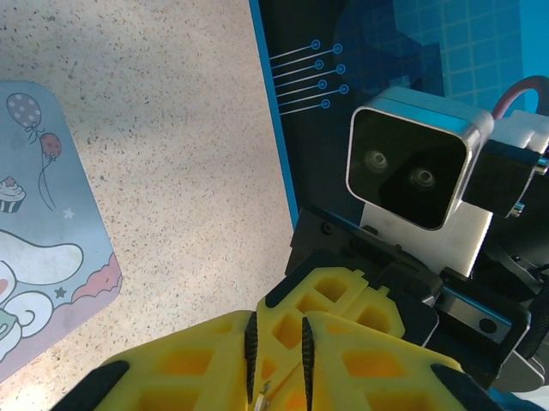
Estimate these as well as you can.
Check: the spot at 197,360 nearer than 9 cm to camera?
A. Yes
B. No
A. Yes
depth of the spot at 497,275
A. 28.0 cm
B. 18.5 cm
B. 18.5 cm
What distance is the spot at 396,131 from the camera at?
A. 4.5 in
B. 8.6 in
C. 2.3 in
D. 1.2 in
A. 4.5 in
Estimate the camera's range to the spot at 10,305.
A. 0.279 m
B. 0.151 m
B. 0.151 m
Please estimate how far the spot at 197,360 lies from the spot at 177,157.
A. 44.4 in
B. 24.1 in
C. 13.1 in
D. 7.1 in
C. 13.1 in
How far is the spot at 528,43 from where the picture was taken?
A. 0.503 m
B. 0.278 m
A. 0.503 m
